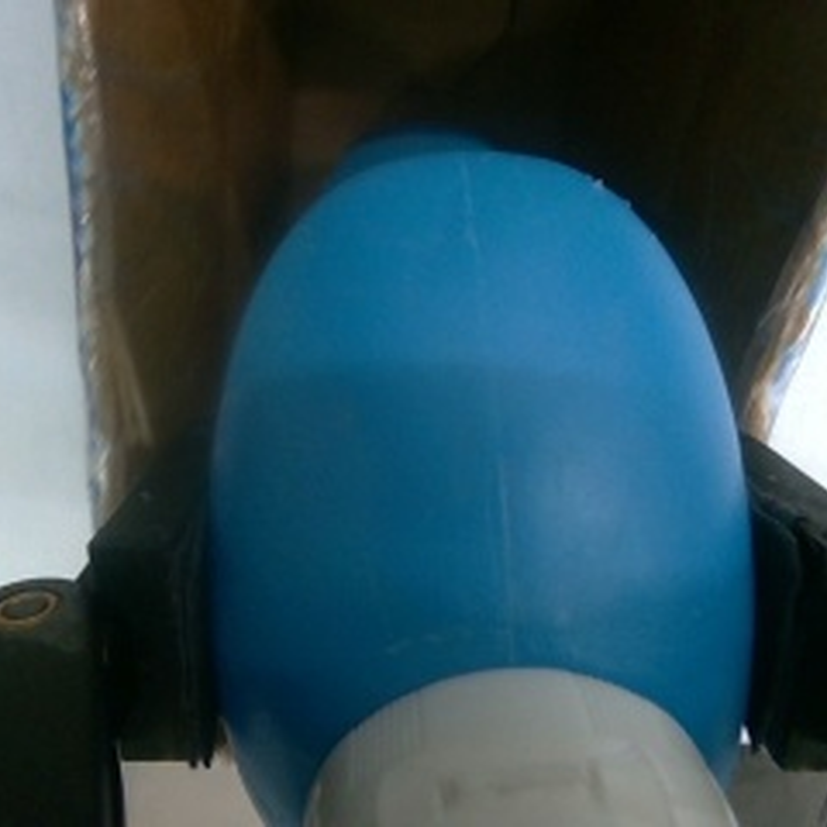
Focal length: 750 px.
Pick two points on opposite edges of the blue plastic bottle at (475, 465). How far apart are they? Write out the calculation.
Actual span ~ 5.5 cm
Opposite edges: (214, 497), (734, 435)
Span in pixels = sqrt((734 - 214)**2 + (497 - 435)**2) = 524 px
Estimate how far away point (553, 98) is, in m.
0.245
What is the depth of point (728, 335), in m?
0.116
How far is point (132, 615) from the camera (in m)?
0.072
